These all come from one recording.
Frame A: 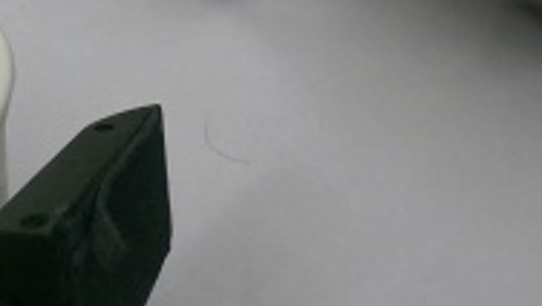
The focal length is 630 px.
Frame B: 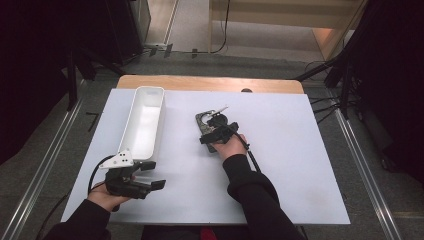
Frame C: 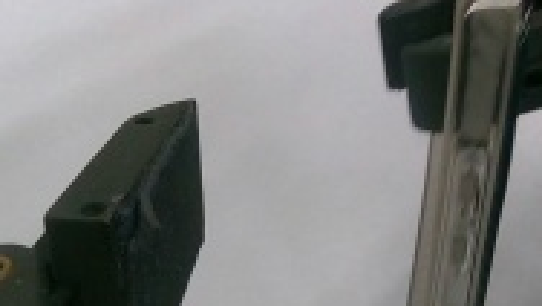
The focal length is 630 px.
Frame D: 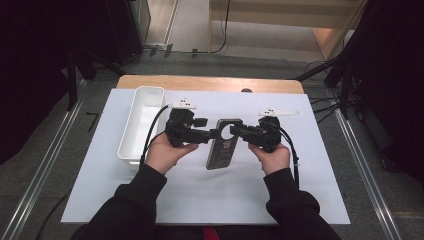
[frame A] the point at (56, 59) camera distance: 8.4 inches
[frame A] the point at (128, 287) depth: 3.3 inches
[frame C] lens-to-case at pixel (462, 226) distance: 3.9 inches
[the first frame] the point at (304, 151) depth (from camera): 8.4 inches
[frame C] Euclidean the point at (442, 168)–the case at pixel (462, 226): 0.4 inches
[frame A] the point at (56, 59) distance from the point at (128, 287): 5.9 inches
